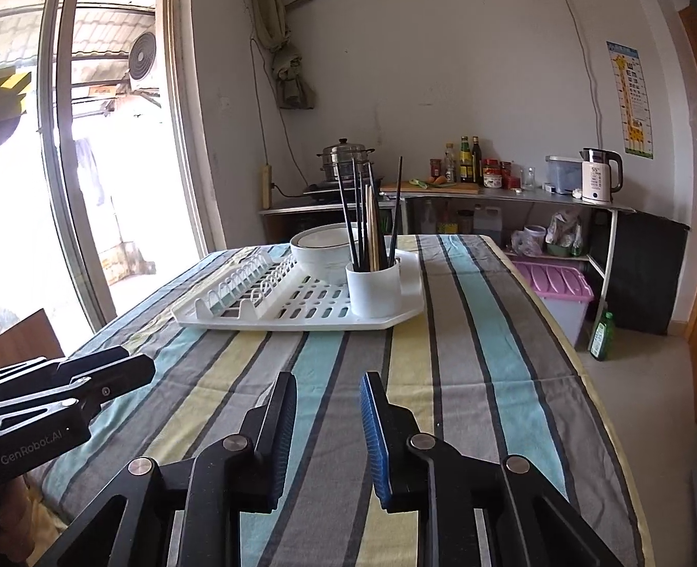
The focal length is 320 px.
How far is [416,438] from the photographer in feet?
0.254

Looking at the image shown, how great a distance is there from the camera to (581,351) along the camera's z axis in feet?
4.072

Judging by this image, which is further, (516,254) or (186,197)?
(516,254)

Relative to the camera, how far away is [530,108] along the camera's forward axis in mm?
1296

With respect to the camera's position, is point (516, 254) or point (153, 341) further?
point (516, 254)

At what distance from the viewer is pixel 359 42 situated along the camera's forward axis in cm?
147.0

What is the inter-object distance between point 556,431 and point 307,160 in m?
1.941

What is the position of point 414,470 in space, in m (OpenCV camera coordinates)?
(0.018, 0.047, 0.069)

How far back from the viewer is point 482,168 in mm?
1498

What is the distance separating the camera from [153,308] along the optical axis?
52.8 centimetres

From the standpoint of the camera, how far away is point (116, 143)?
7.558ft

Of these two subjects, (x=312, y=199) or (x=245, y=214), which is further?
(x=312, y=199)

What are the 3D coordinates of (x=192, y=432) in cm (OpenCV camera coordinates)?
(-14.3, 13.7, 24.4)

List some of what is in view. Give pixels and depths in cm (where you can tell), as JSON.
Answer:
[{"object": "window", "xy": [97, 164]}, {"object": "pink bin", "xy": [559, 287], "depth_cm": 121.9}, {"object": "green bottle", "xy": [603, 336]}]

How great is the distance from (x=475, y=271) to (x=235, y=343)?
1.324 ft

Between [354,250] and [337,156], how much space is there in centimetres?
122.7

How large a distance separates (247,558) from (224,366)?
9.24 inches

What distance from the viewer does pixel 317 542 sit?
149mm
